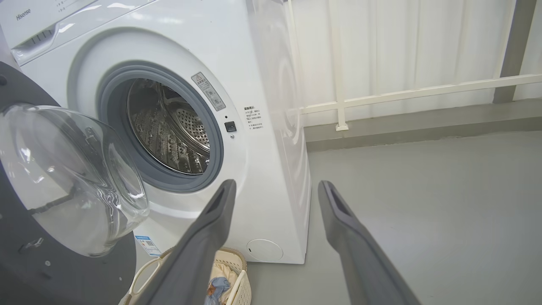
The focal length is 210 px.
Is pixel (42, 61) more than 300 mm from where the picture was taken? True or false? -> true
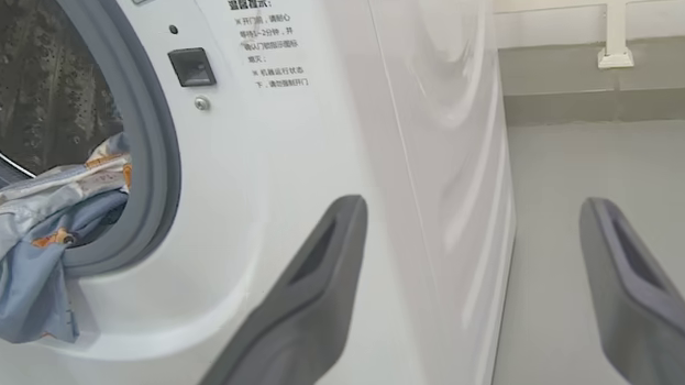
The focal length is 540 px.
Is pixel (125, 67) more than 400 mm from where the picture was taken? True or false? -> false
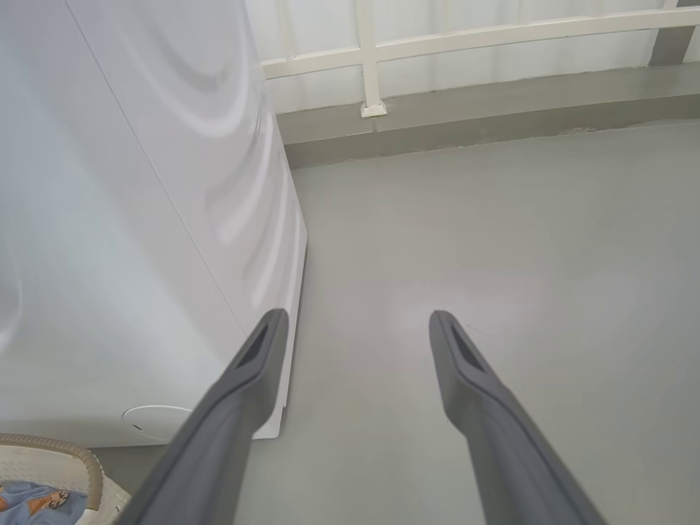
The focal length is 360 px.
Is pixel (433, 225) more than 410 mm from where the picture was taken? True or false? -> true
